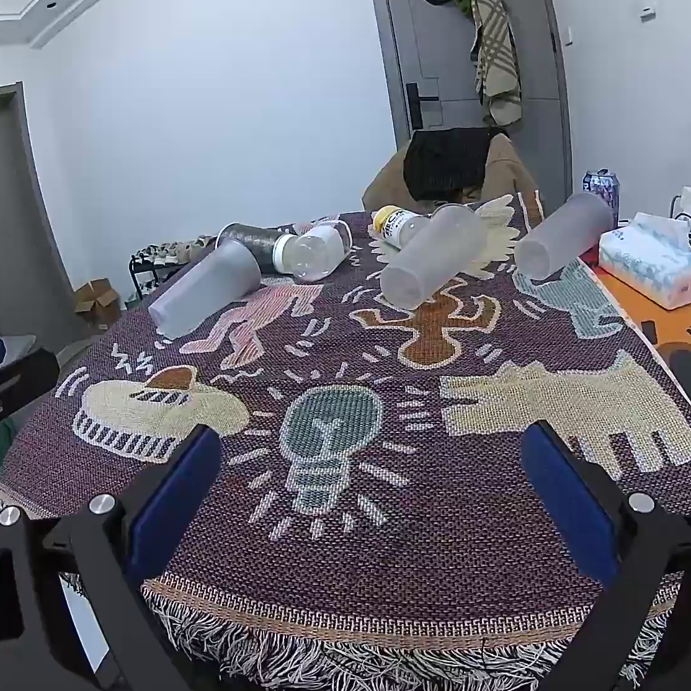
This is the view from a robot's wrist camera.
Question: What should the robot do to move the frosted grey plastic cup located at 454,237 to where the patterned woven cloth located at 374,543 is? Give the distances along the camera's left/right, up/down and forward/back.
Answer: Left by 10.0 centimeters; down by 22.3 centimeters; back by 26.2 centimeters.

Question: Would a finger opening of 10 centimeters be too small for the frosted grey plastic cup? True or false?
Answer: False.

